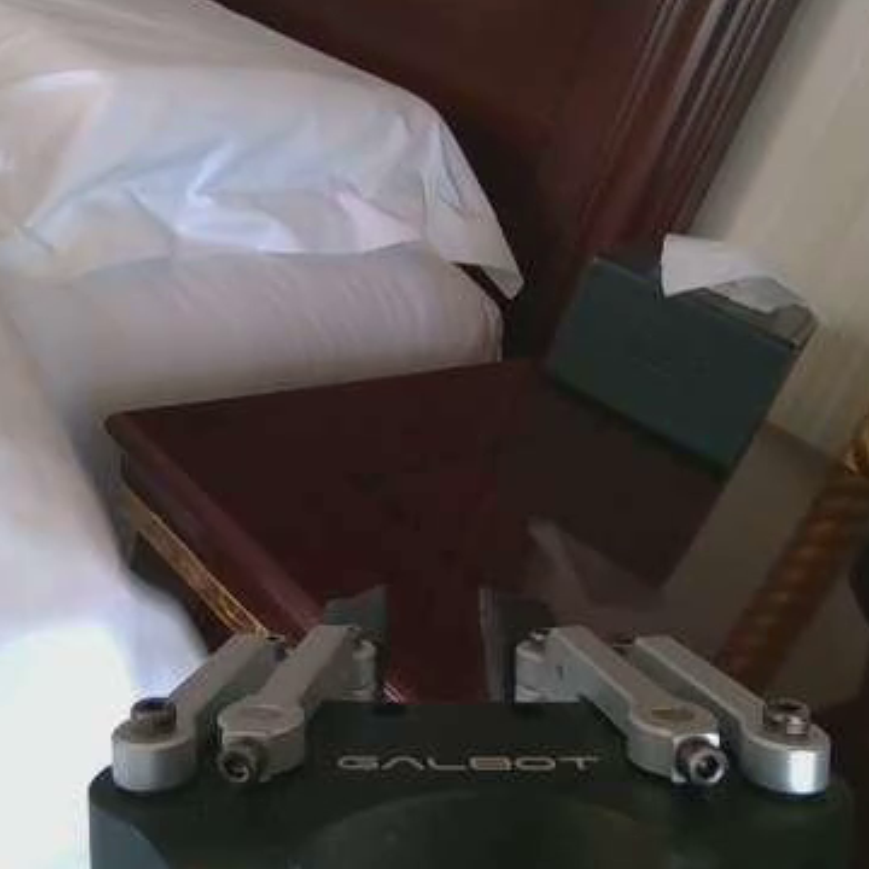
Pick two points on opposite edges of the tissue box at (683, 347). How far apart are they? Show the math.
Actual span ≈ 12.1 cm
Opposite edges: (577, 294), (776, 394)
Apparent span = sqrt((776 - 577)^2 + (394 - 294)^2) = 223 px
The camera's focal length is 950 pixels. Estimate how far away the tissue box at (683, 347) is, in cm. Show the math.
Distance = focal length * actual span / apparent span = 950 * 12.1 / 223 = 51.5 cm
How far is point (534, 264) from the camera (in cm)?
83.6
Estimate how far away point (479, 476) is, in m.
0.421
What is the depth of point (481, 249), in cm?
80.4
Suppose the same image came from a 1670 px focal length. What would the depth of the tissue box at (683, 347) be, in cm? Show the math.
Distance = focal length * actual span / apparent span = 1670 * 12.1 / 223 = 90.6 cm
